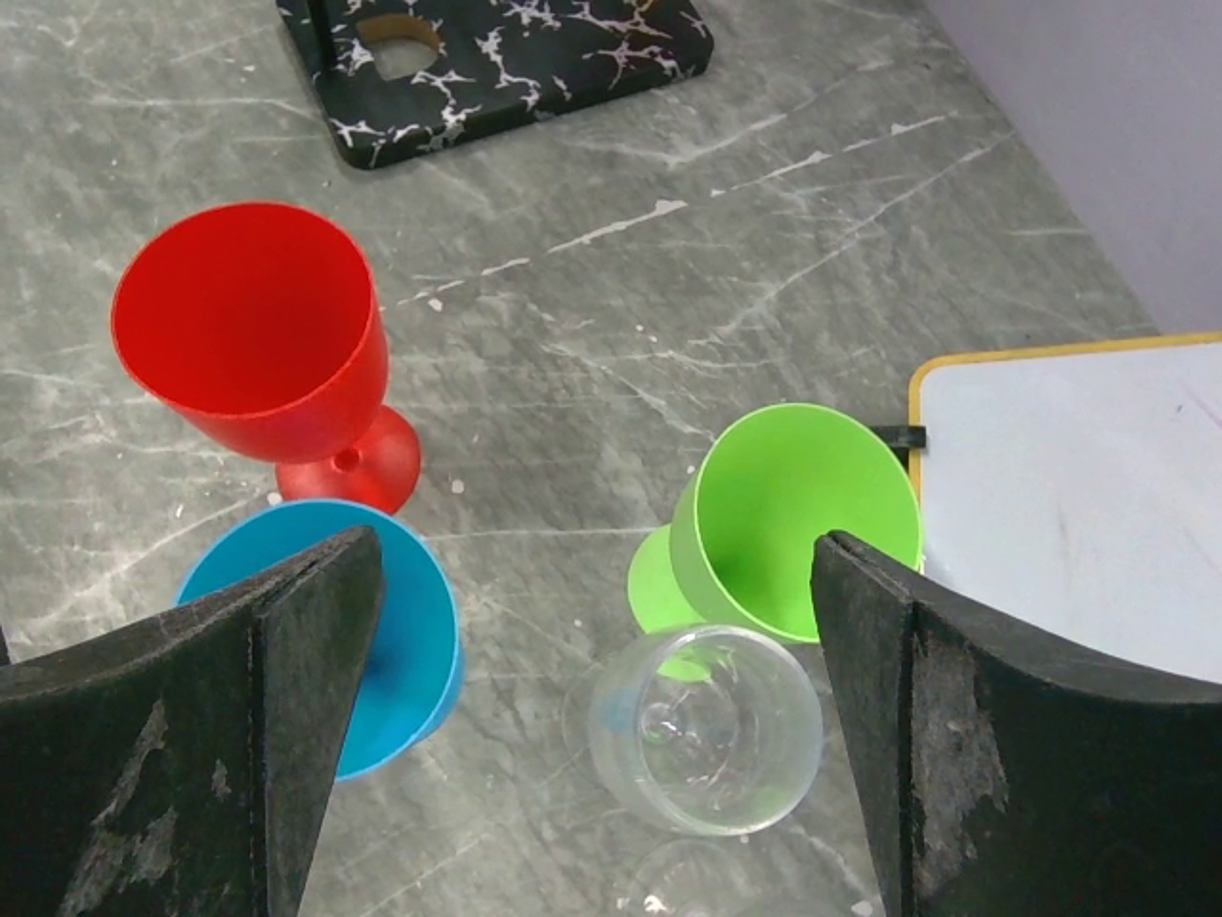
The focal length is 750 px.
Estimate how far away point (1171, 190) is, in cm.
47.9
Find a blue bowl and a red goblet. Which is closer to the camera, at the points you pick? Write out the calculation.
Blue bowl: at (256, 545), depth ≈ 23.9 cm
Red goblet: at (243, 316), depth ≈ 29.4 cm
Depths: 23.9 < 29.4
Closer: blue bowl
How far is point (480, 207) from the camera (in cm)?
46.5
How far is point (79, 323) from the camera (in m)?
0.404
